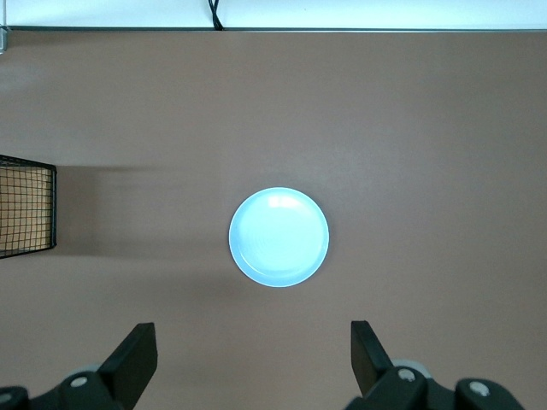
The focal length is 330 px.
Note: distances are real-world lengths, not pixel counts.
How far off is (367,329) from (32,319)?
728 millimetres

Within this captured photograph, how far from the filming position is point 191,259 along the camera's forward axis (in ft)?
2.067

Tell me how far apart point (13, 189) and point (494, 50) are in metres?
0.912

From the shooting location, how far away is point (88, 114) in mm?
628

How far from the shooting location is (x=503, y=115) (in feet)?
2.043

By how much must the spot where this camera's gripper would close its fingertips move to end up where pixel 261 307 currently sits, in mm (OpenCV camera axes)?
(-17, 133, 467)

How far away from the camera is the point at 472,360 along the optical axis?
0.629m

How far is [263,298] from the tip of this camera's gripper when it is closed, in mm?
481

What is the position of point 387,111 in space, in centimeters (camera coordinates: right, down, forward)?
(21.2, -18.0, 62.5)

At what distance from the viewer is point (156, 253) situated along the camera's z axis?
0.630 meters

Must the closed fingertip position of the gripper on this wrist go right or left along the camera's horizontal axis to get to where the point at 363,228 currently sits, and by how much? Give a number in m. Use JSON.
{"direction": "right", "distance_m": 0.178}

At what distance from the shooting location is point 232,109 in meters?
0.626

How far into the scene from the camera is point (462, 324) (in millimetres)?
628

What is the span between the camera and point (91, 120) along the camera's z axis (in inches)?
24.71

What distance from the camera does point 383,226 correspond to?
0.627 m

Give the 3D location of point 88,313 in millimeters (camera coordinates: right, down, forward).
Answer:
(-361, 206, 632)

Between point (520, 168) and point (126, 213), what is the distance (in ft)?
2.476

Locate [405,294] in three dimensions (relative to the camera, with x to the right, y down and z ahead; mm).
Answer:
(248, 168, 628)

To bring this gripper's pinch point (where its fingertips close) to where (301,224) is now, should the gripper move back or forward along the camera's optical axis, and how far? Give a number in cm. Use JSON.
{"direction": "forward", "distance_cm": 46.4}

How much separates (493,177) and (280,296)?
465 mm

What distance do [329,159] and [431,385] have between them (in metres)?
0.547

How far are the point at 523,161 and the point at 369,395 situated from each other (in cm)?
70.9
